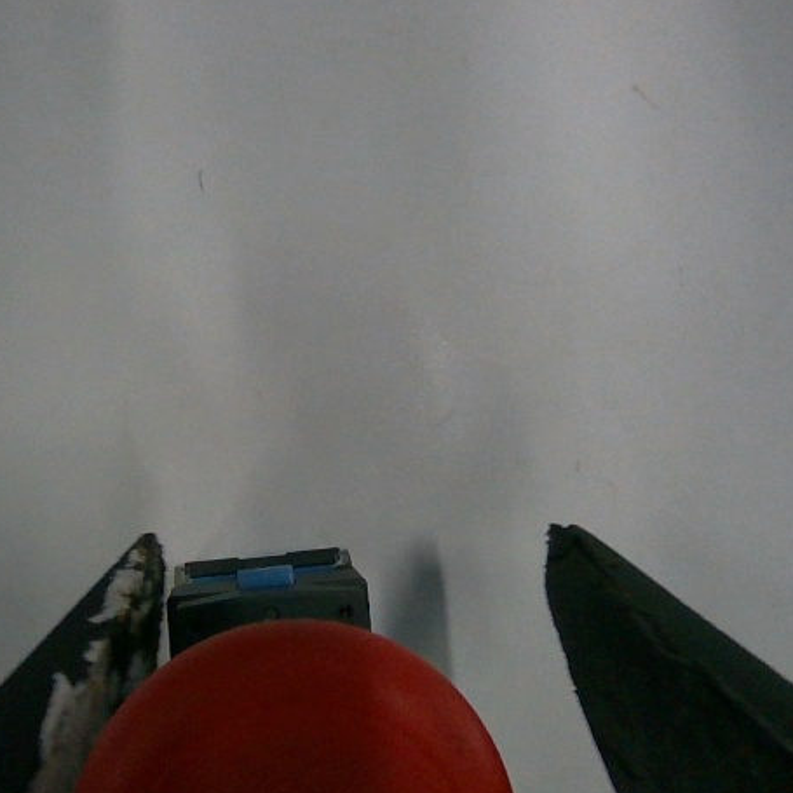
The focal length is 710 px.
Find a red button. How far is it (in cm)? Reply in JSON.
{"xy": [293, 718], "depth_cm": 6.4}
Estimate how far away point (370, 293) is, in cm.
12.9
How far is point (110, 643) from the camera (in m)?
0.074
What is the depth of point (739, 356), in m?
0.132
